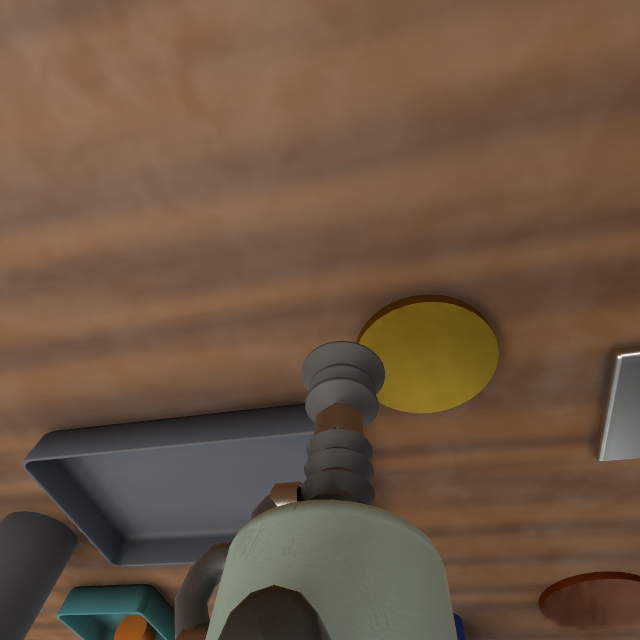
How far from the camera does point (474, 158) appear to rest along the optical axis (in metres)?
0.182

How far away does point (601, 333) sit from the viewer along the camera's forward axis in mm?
225

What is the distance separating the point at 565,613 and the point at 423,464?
0.245m

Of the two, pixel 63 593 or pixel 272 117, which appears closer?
pixel 272 117

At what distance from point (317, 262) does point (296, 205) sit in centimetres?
3.1

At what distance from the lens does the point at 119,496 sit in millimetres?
338

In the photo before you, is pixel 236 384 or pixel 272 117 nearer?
pixel 272 117

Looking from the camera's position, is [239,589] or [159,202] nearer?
[239,589]

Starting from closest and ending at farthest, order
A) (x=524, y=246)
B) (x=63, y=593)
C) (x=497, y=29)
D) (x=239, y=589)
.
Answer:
(x=239, y=589) < (x=497, y=29) < (x=524, y=246) < (x=63, y=593)

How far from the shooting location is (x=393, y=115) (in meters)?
0.175

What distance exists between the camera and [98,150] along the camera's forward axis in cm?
19.2

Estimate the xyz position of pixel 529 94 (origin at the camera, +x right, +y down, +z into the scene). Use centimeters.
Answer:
(8.5, -9.1, 16.7)

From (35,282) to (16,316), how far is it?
3.2 centimetres

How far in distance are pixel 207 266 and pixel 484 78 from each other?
154 mm

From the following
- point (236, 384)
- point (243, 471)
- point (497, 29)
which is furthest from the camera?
point (243, 471)

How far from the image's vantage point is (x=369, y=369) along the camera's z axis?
11.7cm

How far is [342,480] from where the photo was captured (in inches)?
3.36

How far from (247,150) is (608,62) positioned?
0.488 ft

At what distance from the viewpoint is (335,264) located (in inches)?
8.44

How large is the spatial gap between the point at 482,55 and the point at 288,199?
0.098 metres

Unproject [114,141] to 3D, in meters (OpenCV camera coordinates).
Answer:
(-0.094, -0.082, 0.189)

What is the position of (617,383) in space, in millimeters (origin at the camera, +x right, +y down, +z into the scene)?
(168, 36, 233)

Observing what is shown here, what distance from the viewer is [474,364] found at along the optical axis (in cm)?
23.3
